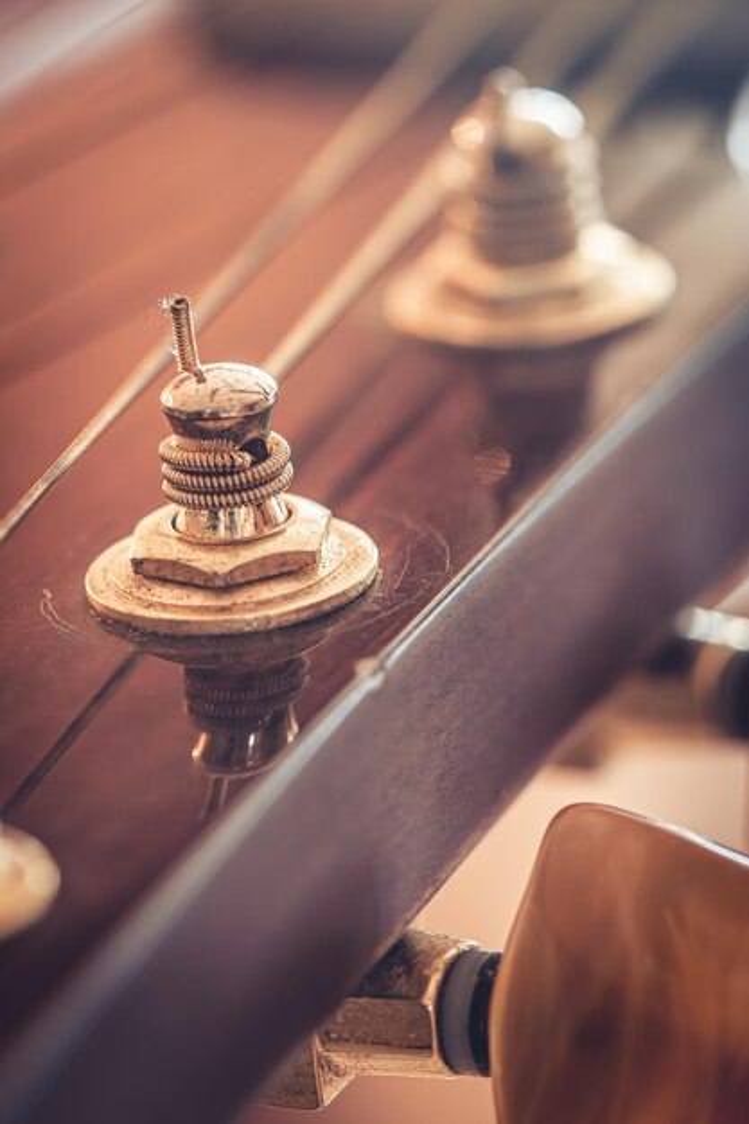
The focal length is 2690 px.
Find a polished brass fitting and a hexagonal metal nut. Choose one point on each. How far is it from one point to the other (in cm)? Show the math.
Polished brass fitting: at (227, 518), depth ≈ 14.1 cm
Hexagonal metal nut: at (232, 555), depth ≈ 14.0 cm
Offset in the image plane ≈ 0.2 cm
Depth offset = 14.1 − 14.0 = 0.1 cm
Distance = √(offset in the image plane² + depth offset²) = √(0.2² + 0.1²) = 0.2 cm
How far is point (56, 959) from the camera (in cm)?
11.7
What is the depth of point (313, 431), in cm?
17.0
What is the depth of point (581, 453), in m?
0.163
